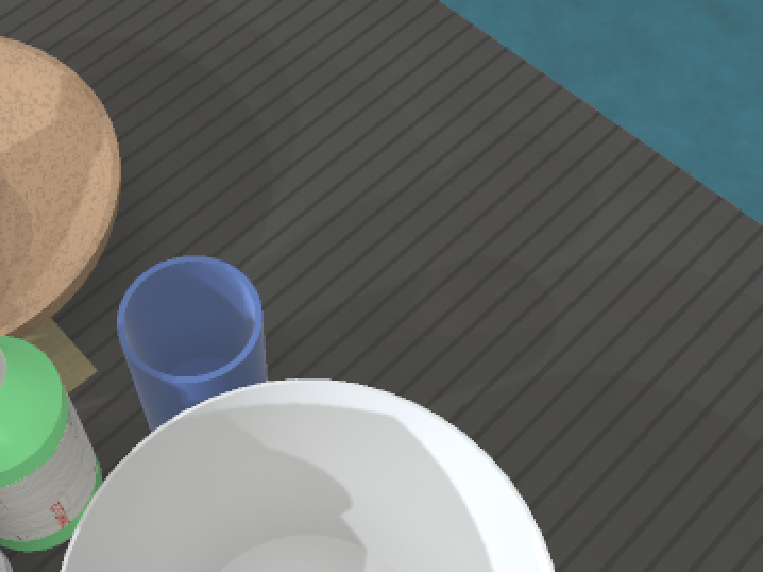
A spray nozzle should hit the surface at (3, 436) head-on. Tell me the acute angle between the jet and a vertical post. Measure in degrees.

58°

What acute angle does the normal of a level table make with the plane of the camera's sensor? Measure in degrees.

59°

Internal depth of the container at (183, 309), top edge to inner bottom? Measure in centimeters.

8.5 cm

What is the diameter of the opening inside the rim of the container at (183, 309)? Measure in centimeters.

5.3 cm

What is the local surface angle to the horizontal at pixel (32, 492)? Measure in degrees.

90°

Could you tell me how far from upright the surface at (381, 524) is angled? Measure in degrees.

28°

